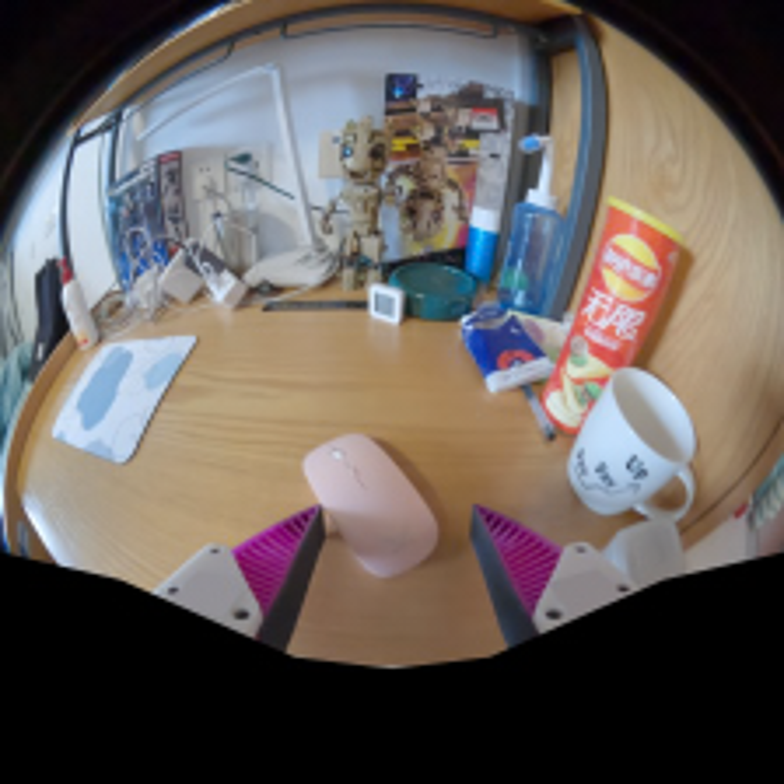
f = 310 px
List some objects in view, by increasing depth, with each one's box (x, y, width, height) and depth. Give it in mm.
- white mug: [567, 368, 129, 154], 145 mm
- red chip canister: [542, 200, 140, 234], 166 mm
- pink computer mouse: [304, 434, 134, 144], 187 mm
- pen: [522, 385, 34, 56], 259 mm
- robot figurine: [322, 116, 66, 150], 284 mm
- blue plastic packet: [462, 304, 91, 88], 317 mm
- blue pump bottle: [497, 136, 67, 179], 358 mm
- small white digital clock: [368, 284, 38, 38], 366 mm
- green round bowl: [388, 262, 88, 60], 388 mm

